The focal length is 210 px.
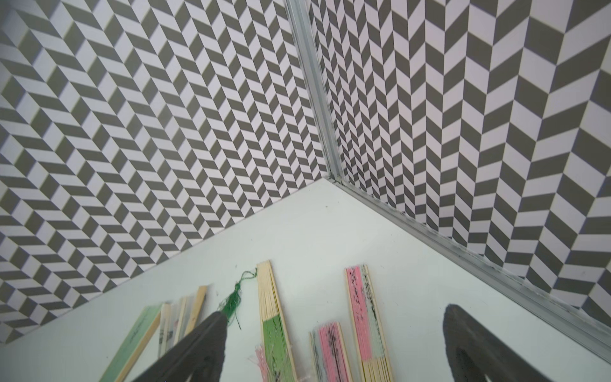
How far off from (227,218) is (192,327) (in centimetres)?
26.4

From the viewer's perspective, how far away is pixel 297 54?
461 mm

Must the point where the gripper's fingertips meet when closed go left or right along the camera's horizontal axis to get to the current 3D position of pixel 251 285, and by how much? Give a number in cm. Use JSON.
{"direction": "left", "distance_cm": 9.7}

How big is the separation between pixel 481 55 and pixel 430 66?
57mm

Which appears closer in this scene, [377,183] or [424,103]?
[424,103]

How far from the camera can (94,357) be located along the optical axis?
32.0cm

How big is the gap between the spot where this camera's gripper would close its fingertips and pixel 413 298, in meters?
0.214

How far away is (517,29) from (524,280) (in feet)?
0.850

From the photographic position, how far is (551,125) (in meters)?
0.186

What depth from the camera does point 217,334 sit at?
86mm

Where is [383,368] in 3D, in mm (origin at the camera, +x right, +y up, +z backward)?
(72, -157, -206)

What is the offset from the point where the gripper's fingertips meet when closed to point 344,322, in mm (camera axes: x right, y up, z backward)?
(36, -91, -161)

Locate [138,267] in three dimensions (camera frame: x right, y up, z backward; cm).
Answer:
(-37.9, -15.1, -47.3)

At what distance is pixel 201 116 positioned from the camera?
42.7 cm

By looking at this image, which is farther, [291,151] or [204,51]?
[291,151]

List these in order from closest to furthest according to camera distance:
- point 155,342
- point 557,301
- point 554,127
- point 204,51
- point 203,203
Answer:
point 554,127 < point 557,301 < point 155,342 < point 204,51 < point 203,203

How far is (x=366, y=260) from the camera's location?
0.319 meters

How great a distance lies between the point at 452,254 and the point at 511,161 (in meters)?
0.142

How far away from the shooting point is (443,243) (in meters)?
0.332

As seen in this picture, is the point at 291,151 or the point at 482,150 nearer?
the point at 482,150

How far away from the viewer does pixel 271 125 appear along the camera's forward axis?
1.630 ft

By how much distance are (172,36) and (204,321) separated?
1.489ft

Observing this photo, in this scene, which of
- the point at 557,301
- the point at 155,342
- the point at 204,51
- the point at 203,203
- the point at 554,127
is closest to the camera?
the point at 554,127

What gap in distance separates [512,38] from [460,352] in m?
0.241

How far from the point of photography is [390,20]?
282 mm

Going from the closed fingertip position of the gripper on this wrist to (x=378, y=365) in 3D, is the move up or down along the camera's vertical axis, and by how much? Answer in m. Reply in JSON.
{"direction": "down", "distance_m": 0.105}

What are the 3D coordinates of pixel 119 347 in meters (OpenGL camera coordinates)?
(-0.284, -0.213, -0.319)
